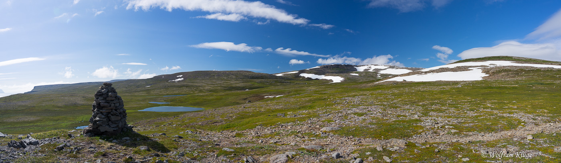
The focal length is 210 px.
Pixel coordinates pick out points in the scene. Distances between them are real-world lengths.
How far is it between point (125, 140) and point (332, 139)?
803 inches

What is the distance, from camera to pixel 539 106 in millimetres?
29906

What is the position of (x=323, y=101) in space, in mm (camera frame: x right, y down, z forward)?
(11981, 5577, 57969)

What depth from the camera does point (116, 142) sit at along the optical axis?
19375 millimetres

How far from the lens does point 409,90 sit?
64.2m

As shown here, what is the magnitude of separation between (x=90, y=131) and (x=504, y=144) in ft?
114

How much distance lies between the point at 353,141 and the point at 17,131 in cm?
6127

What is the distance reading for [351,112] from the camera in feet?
120

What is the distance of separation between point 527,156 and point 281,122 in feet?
84.0

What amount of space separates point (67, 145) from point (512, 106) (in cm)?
5331

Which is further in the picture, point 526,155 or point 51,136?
point 51,136

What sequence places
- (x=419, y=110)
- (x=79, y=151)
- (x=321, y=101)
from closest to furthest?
1. (x=79, y=151)
2. (x=419, y=110)
3. (x=321, y=101)

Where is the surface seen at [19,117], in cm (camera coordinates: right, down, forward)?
(-7443, 1024, 6006)

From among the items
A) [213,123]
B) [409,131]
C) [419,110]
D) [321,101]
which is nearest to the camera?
[409,131]

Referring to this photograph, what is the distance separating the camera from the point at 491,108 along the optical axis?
31.0 m

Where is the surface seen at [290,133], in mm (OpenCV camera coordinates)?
(1235, 6530, 26469)

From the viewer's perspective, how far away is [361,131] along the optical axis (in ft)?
79.1

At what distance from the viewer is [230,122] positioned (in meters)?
40.3

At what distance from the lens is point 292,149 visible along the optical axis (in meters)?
19.1

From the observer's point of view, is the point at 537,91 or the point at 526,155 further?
the point at 537,91

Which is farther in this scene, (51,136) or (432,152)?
(51,136)

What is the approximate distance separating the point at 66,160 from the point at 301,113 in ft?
107

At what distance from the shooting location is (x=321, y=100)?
63281mm
